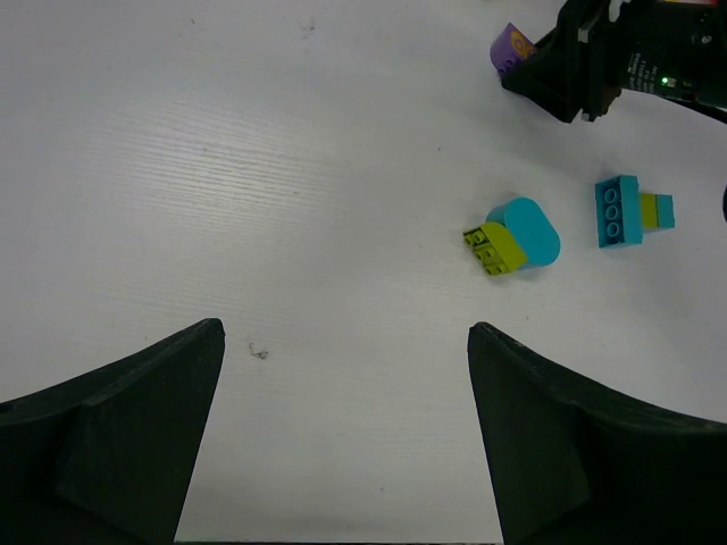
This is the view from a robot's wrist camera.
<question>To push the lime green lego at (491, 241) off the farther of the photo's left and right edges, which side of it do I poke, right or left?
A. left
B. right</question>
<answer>B</answer>
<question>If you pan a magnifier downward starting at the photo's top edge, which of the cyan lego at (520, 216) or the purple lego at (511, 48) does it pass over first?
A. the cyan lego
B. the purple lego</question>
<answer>B</answer>
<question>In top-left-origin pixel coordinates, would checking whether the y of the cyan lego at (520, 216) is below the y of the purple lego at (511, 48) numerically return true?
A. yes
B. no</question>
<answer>B</answer>
